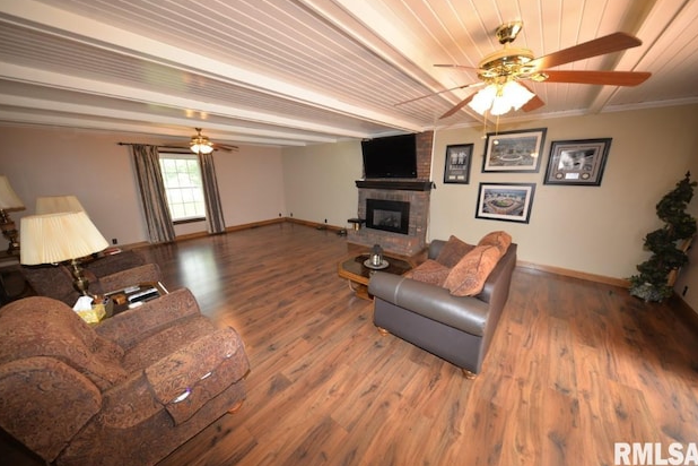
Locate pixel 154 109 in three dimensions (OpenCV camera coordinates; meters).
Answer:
(-2.38, -1.51, 2.81)

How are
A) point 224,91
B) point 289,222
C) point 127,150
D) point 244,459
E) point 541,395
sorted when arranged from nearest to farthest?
point 244,459
point 541,395
point 224,91
point 127,150
point 289,222

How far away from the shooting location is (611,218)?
314cm

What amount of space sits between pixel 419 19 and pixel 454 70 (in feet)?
2.84

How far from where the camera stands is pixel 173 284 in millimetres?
3405

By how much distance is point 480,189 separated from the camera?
4.03m

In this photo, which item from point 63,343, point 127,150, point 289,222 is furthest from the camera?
point 289,222

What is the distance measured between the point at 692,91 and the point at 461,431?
4.01m

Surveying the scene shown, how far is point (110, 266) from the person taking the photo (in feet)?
8.89

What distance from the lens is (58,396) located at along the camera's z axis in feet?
2.92

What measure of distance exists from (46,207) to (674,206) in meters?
6.89

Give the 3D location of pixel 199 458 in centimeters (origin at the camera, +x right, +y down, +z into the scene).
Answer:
(-87, 131, 134)

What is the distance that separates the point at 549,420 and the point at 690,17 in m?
2.42

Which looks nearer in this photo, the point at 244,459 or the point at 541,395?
the point at 244,459

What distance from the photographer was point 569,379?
1.80 m

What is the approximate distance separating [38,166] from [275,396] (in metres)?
5.83

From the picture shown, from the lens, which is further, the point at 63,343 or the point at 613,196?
the point at 613,196

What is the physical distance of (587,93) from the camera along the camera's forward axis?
2.49 metres

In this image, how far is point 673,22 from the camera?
123 cm

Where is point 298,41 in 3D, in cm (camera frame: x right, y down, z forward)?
(-33, -127, 153)

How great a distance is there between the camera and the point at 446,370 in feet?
6.27

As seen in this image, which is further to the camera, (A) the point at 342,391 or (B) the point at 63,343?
(A) the point at 342,391

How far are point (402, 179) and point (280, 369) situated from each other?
4064mm
